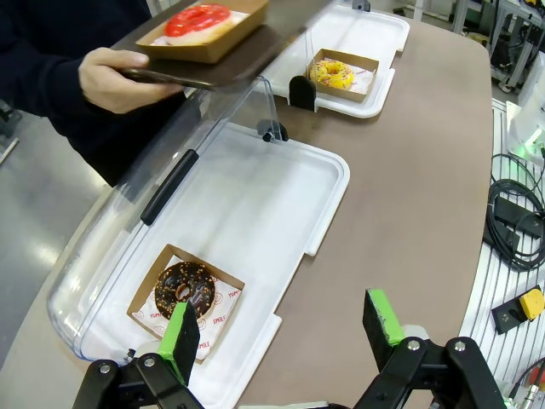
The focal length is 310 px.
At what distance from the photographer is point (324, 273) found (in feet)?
1.455

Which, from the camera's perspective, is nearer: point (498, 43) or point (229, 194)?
point (229, 194)

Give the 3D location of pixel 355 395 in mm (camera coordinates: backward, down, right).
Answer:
(-355, 254, 114)

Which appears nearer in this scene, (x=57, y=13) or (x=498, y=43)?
(x=57, y=13)

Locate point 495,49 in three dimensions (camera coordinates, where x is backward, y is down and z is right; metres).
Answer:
(-1.762, -1.277, 1.800)

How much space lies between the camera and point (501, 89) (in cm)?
180.9

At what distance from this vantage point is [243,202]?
20.02 inches

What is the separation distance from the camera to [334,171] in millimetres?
506

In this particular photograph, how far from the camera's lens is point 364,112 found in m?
0.547

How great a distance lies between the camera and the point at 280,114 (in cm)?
60.2

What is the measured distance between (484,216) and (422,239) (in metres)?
0.137

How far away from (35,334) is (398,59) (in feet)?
3.323

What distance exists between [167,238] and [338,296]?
28.9 centimetres

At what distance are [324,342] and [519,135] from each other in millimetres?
789

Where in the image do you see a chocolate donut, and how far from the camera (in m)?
[186,289], 0.423 m

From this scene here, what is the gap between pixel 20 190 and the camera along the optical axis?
186.8 centimetres

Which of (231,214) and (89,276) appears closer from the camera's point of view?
(89,276)

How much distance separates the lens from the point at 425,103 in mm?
581
